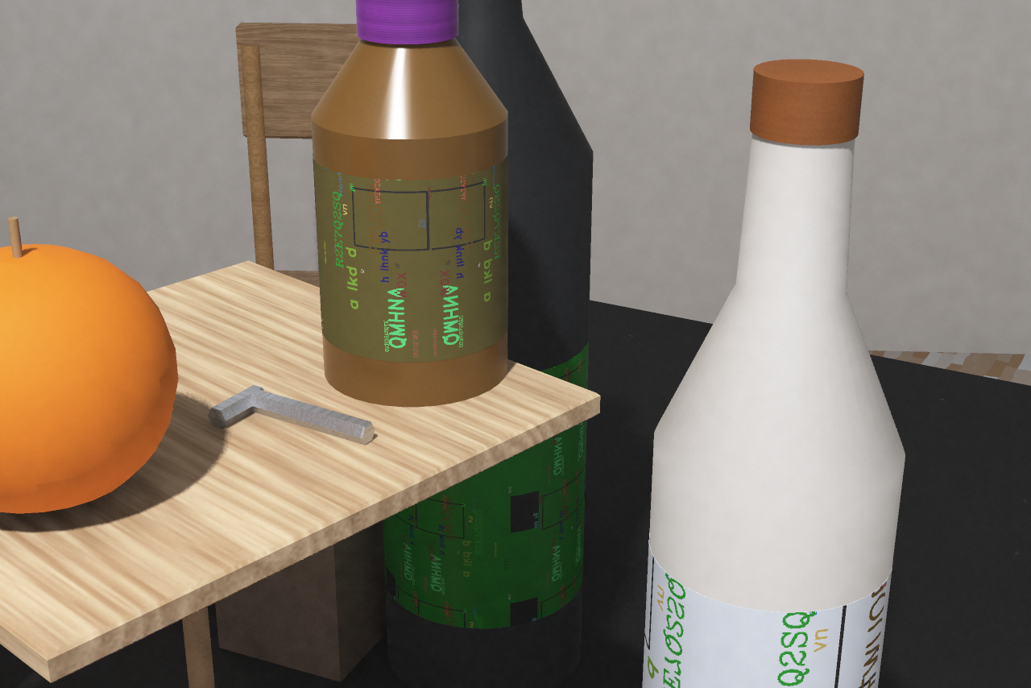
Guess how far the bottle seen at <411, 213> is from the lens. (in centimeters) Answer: 42.6 cm
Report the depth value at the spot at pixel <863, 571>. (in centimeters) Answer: 43.4 cm
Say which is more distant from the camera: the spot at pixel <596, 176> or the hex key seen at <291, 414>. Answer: the spot at pixel <596, 176>
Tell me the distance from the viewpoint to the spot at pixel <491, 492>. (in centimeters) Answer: 59.0 cm
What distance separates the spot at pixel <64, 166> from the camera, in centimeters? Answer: 314.5 cm
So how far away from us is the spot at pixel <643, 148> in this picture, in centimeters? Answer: 306.3 cm
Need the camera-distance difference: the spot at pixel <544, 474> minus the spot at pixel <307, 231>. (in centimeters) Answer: -257.8 cm
